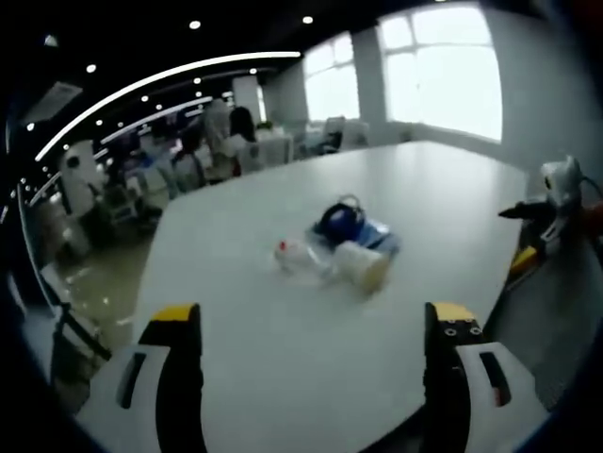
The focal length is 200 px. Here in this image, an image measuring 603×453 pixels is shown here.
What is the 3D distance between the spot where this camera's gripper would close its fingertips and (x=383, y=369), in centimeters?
19.1

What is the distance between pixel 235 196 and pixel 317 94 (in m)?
4.034

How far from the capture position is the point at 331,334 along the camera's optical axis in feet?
0.864

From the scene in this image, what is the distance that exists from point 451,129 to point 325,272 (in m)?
2.496

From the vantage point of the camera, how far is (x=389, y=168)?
941 millimetres

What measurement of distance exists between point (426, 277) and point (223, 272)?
1.382ft

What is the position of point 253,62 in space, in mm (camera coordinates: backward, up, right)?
(-3916, 4229, -1488)

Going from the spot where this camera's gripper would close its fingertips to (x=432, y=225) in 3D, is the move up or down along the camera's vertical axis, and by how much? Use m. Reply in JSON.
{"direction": "up", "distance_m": 0.043}

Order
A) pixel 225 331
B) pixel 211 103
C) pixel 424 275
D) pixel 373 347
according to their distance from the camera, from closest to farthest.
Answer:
1. pixel 373 347
2. pixel 225 331
3. pixel 424 275
4. pixel 211 103

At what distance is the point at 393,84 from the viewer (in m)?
2.219

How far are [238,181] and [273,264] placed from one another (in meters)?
0.737

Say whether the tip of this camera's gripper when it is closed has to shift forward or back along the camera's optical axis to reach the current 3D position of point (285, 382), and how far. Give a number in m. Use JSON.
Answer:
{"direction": "forward", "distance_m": 0.076}

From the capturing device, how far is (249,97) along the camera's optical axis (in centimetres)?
475.0

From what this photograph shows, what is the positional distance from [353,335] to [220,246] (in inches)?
15.70

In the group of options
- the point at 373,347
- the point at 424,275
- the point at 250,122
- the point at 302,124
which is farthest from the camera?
the point at 302,124

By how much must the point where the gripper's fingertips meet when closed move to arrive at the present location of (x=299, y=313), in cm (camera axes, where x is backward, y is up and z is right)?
(-17.9, -9.9, -1.5)

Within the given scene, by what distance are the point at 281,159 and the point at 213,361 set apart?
1.537 m

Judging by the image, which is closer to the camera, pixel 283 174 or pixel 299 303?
pixel 299 303

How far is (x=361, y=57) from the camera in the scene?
7.857 ft

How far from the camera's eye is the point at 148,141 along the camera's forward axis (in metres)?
2.632

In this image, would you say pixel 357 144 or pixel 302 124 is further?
pixel 302 124

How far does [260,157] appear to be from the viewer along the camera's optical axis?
4.916 ft

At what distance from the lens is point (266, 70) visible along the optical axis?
4.361m

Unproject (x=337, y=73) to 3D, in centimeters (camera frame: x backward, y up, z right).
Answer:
(-306.2, 287.5, 53.8)

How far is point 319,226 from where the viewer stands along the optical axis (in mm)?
485

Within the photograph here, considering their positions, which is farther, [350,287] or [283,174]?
[283,174]

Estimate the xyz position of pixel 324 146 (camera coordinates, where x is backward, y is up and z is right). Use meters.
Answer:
(-2.690, 1.065, 0.207)
